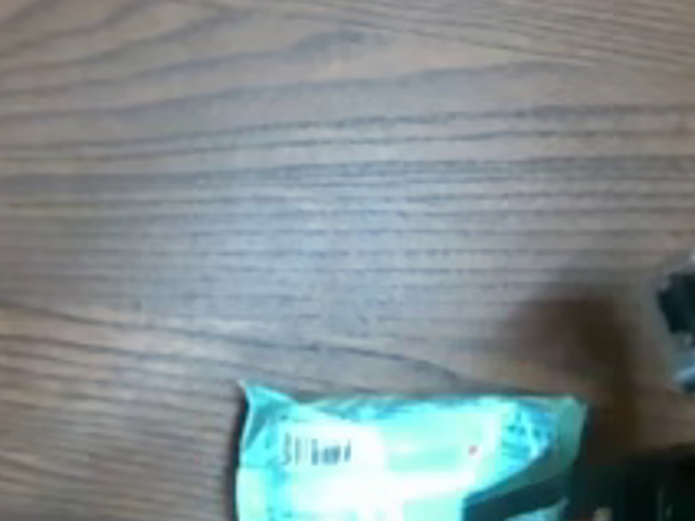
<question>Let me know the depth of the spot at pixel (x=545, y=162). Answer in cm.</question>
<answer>Approximately 43.0 cm.</answer>
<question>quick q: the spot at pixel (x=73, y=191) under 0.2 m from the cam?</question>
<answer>no</answer>
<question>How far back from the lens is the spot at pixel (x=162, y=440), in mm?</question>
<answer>Roughly 389 mm.</answer>
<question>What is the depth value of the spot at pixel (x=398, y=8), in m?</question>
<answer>About 0.424 m.</answer>
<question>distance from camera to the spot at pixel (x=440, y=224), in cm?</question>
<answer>Approximately 41.9 cm.</answer>
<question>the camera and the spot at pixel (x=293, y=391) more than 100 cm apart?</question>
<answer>no</answer>
